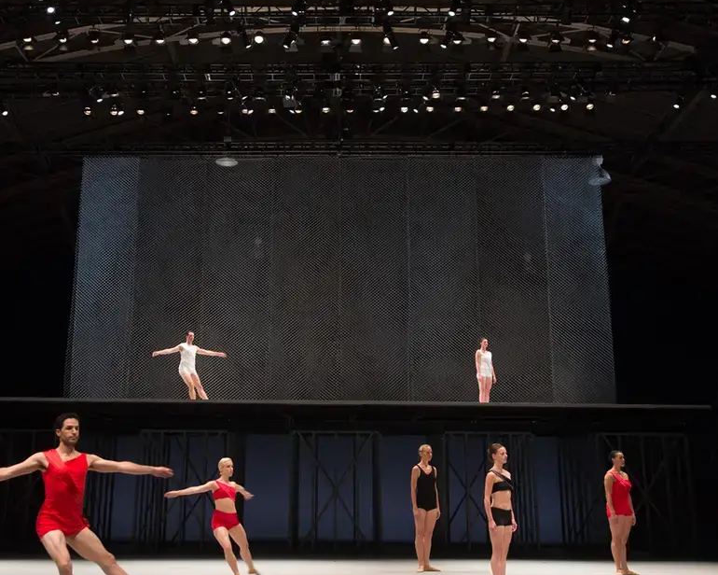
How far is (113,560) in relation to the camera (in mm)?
5999

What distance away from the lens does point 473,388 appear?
20.0 m

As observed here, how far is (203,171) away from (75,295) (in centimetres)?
427

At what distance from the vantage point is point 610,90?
56.4ft

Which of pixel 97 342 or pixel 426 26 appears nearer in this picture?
pixel 426 26

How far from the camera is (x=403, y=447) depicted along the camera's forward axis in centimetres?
2183

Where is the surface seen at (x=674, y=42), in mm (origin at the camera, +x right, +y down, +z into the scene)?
(5944, -4619, 16522)

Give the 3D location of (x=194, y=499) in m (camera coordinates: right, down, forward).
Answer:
(-3.80, 4.88, 20.00)

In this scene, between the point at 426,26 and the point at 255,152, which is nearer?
the point at 426,26

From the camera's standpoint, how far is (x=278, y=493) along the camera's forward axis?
21.4 meters

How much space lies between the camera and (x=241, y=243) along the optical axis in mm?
20770

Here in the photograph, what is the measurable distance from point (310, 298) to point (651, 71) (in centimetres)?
882

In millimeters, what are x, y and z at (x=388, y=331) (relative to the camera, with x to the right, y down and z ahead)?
(676, 1027, 20281)

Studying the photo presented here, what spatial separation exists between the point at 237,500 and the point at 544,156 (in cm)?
1090

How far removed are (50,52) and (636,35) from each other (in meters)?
11.6

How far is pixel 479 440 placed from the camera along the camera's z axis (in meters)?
20.4

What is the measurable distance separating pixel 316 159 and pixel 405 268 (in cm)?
353

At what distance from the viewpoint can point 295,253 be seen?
20743 mm

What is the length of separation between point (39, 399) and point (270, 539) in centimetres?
759

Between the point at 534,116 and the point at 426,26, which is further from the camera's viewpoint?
the point at 534,116

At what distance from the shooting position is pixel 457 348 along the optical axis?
66.4 ft
